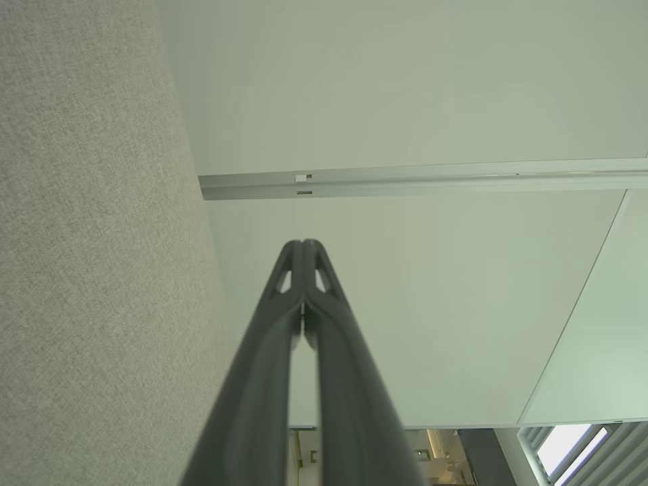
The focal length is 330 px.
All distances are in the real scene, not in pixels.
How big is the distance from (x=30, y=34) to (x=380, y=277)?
2.469 feet

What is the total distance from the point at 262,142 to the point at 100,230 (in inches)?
19.23

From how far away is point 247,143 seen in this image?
651 millimetres

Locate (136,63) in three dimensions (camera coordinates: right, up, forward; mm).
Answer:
(-152, 147, 248)

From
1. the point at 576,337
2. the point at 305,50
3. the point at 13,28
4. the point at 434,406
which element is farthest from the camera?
the point at 434,406

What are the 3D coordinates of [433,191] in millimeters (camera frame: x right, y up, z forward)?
(231, 110, 711)

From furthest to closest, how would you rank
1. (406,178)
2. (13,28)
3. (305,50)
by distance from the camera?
(406,178) > (305,50) > (13,28)

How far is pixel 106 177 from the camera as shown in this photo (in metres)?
0.21

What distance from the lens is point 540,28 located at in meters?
0.56

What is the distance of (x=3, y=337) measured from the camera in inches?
5.38

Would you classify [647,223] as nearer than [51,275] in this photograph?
No

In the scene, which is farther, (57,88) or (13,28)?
(57,88)

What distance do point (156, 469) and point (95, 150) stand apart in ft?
0.87

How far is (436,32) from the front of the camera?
1.800 feet

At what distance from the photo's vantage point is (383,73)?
580 mm

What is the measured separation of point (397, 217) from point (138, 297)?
1.932 feet

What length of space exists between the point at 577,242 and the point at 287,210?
66.4 centimetres

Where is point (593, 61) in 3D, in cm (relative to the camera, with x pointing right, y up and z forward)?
(48.1, 32.3, 59.3)

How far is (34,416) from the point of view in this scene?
15.3 centimetres

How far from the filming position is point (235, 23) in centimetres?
54.3

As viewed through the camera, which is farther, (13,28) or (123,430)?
(123,430)

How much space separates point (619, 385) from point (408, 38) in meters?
1.17

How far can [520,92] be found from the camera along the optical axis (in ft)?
1.98
